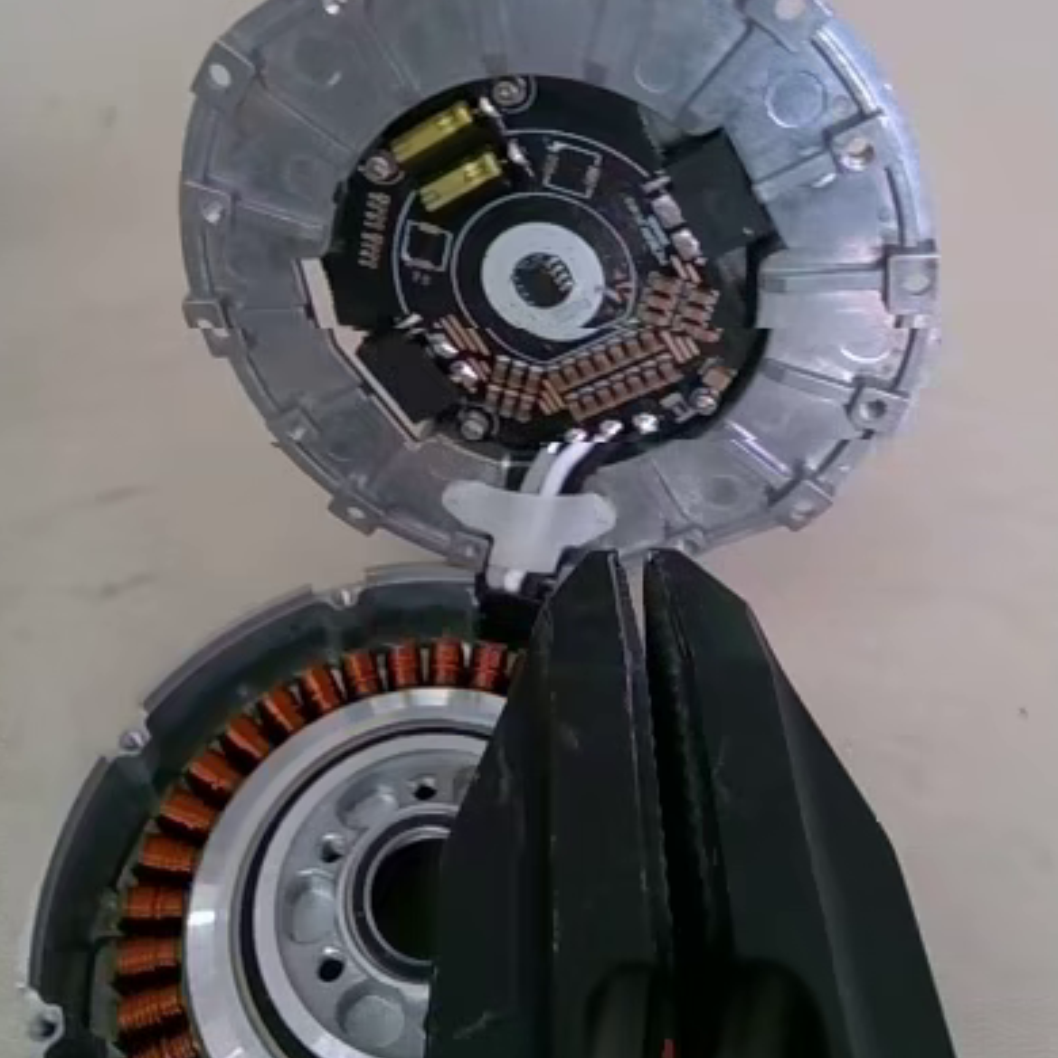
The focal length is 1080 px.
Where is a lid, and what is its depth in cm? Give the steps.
Position in the image: (562, 261)
Opposite edges: (188, 300), (912, 157)
Apparent size = sqrt((912 - 188)^2 + (300 - 157)^2) = 738 px
Actual size: about 8.9 cm
Distance from the camera = focal length * actual size / apparent size = 1080 * 8.9 / 738 = 13.0 cm
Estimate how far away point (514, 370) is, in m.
0.142
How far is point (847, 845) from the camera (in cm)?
6.8
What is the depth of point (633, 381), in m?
0.139
